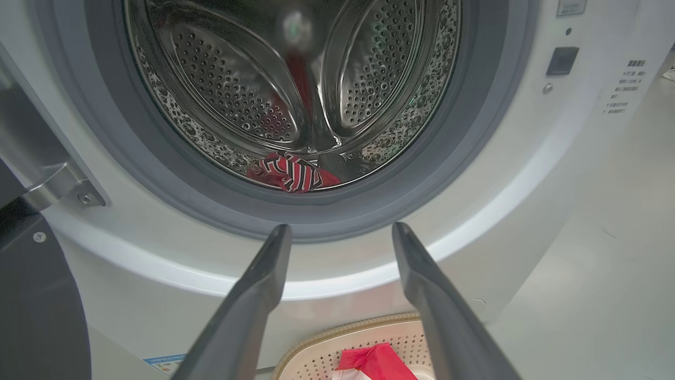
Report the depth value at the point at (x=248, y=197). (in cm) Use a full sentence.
The image puts the point at (x=248, y=197) at a depth of 25.9 centimeters.
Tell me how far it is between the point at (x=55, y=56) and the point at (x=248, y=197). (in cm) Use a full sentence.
The estimated distance from the point at (x=248, y=197) to the point at (x=55, y=56) is 16.7 centimeters.
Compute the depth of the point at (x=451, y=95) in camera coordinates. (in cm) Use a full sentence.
The camera is separated from the point at (x=451, y=95) by 22.0 centimeters.
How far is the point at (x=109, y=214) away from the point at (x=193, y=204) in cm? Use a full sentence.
The real-world distance between the point at (x=109, y=214) and the point at (x=193, y=204) is approximately 6.9 centimeters.
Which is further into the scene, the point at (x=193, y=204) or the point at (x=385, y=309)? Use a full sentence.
Given the point at (x=193, y=204) and the point at (x=385, y=309), the farther one from the lens is the point at (x=385, y=309).
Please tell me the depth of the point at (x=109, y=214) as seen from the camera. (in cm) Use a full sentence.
Relative to the camera, the point at (x=109, y=214) sits at a depth of 21.0 centimeters.
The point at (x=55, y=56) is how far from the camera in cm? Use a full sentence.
From the viewpoint of this photo, the point at (x=55, y=56) is 14.3 centimeters away.
